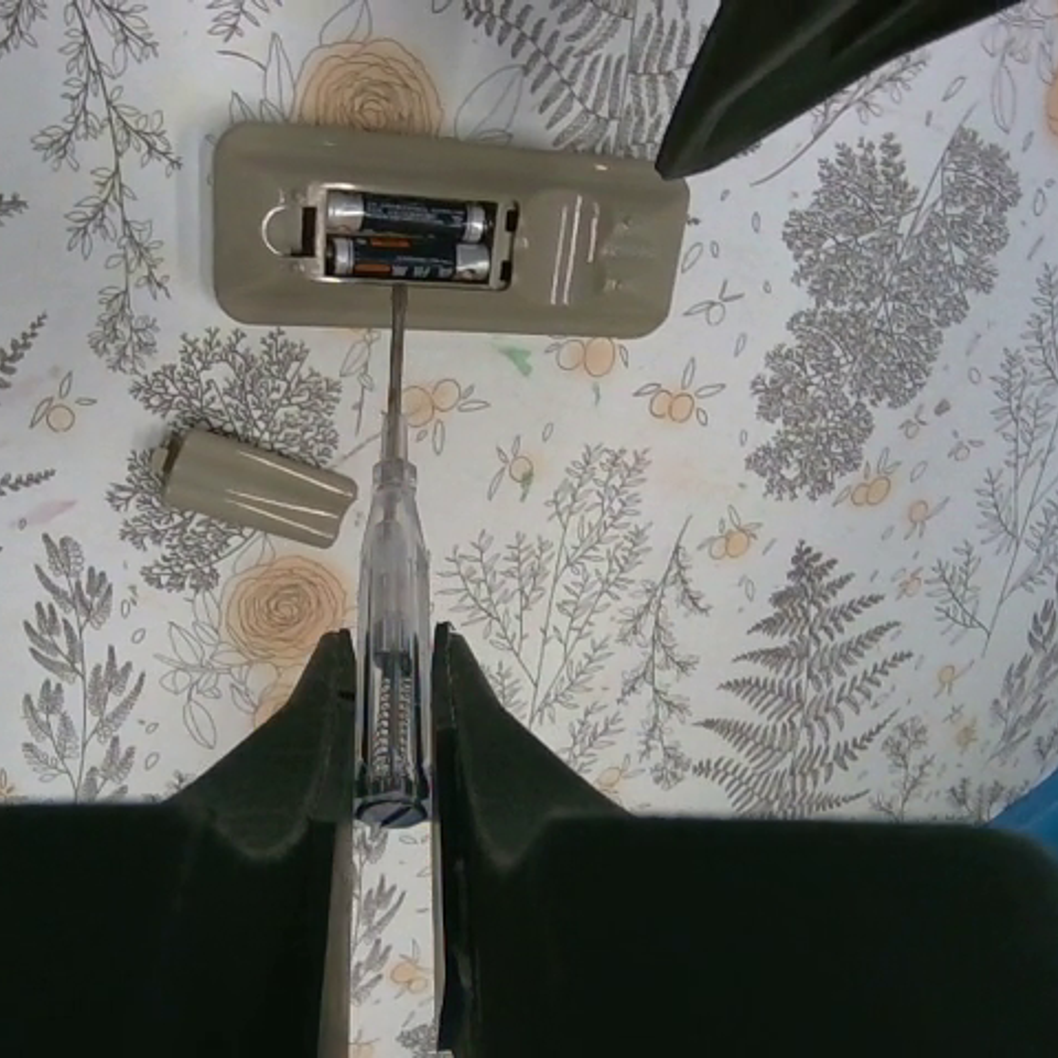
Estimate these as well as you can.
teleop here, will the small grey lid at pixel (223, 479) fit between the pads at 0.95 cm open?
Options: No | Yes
No
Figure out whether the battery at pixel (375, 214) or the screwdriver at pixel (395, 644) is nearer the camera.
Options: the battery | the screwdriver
the screwdriver
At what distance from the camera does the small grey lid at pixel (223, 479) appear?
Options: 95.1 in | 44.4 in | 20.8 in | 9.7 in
9.7 in
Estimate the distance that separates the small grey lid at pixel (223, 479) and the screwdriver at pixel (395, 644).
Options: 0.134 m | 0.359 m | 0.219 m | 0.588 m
0.134 m
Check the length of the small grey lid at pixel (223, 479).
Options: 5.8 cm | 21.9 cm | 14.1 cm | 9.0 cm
5.8 cm
